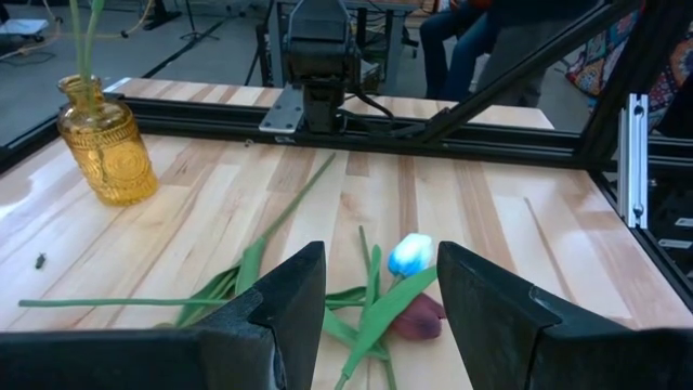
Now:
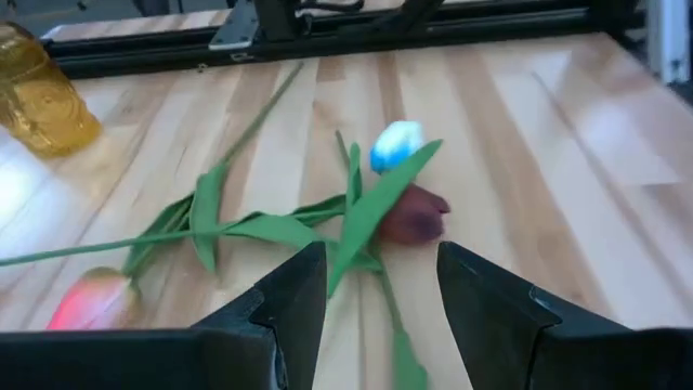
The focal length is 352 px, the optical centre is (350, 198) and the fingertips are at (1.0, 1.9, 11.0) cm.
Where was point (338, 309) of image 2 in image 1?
[351, 385]
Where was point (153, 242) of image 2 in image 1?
[202, 304]
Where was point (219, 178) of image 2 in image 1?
[259, 253]
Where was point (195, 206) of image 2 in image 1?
[240, 278]
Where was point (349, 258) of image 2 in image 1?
[365, 349]
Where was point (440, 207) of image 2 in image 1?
[439, 314]
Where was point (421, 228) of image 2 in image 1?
[424, 328]
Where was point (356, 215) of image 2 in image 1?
[374, 312]
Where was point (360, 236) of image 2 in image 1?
[375, 331]
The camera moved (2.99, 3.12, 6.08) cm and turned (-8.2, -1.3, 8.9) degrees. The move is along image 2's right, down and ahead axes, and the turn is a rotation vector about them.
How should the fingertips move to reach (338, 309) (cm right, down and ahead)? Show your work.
Match in image 1: (351, 385)
Lens distortion: small
Without the rotation = (351, 385) rotated by (8.2, 1.3, -8.9) degrees = (382, 322)
Disparity in x = 382 - 338 = 44 px
Pixels from centre = 382 - 350 = 32 px
Depth = (focal length · move right - pixels from centre · move ahead) / disparity = (352 · 2.99 - 32 · 6.08) / 44 = (1052.48 - 194.56) / 44 = 857.92 / 44 = 19.5 cm
Right of the camera = (x - centre x) · depth / focal length = (338 - 350) · 19.5 / 352 = -0.7 cm
Down from the camera = (y - centre y) · depth / focal length = (309 - 198) · 19.5 / 352 = 6.1 cm
From the fingertips = (right, down, depth) - fingertips = (-0.7, 6.1, 19.5) - (1.0, 1.9, 11.0) = (-1.7, 4.2, 8.5) cm
Between the fingers? no
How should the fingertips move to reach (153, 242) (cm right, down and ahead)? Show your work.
Match in image 1: (202, 304)
Lens distortion: small
Without the rotation = (202, 304) rotated by (8.2, 1.3, -8.9) degrees = (230, 270)
Disparity in x = 230 - 153 = 77 px
Pixels from centre = 230 - 350 = -120 px
Depth = (focal length · move right - pixels from centre · move ahead) / disparity = (352 · 2.99 - (-120) · 6.08) / 77 = (1052.48 - (-729.6)) / 77 = 1782.08 / 77 = 23.1 cm
Right of the camera ≈ -13.1 cm
Down from the camera ≈ 2.9 cm
From the fingertips = (right, down, depth) - fingertips = (-13.1, 2.9, 23.1) - (1.0, 1.9, 11.0) = (-14.1, 1.0, 12.1) cm
Between the fingers? no
